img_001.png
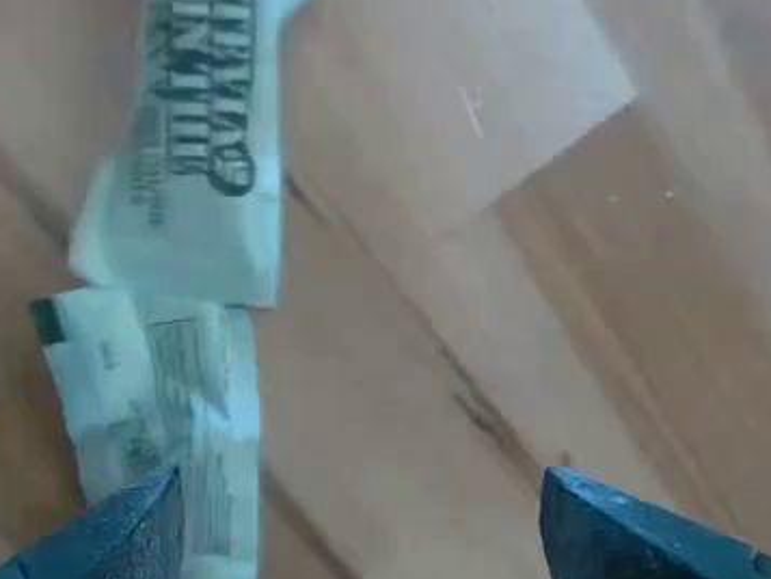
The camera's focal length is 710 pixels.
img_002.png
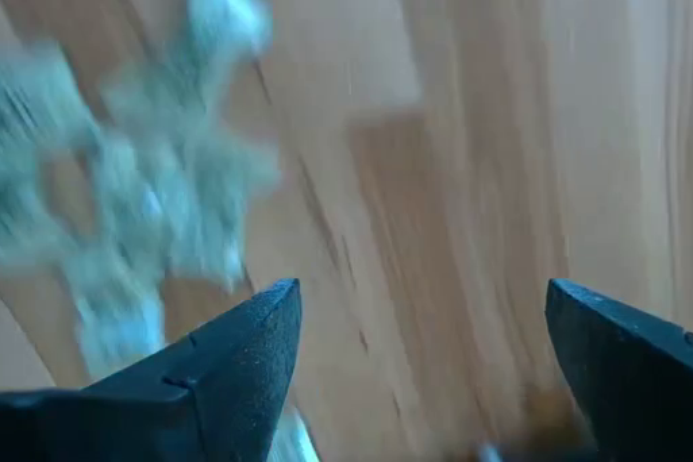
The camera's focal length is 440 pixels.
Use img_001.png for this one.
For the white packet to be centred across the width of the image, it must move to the right.
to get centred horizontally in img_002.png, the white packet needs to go right.
